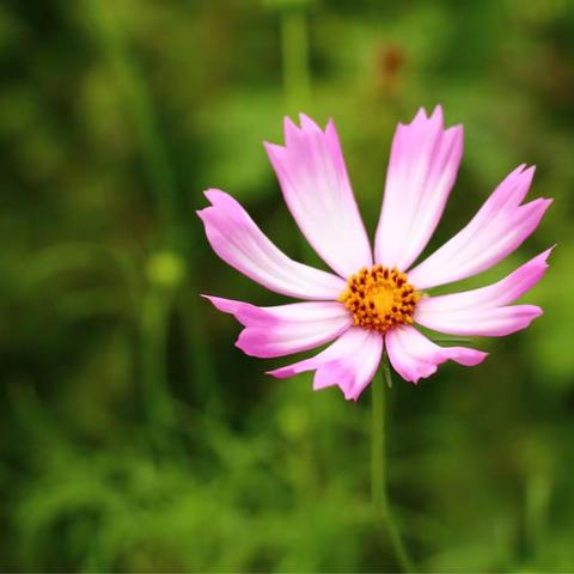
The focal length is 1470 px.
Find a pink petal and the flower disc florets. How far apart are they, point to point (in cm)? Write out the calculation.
Pink petal: at (416, 187), depth ≈ 29.3 cm
Flower disc florets: at (379, 298), depth ≈ 28.2 cm
Difference in the image plane ≈ 2.4 cm
Depth difference = 29.3 − 28.2 = 1.1 cm
Total distance = √(difference in the image plane² + depth difference²) = √(2.4² + 1.1²) = 2.6 cm
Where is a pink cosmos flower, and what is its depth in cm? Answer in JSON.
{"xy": [385, 272], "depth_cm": 29.7}
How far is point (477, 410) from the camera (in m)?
0.431
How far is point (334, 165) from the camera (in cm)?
28.9
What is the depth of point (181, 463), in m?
0.400
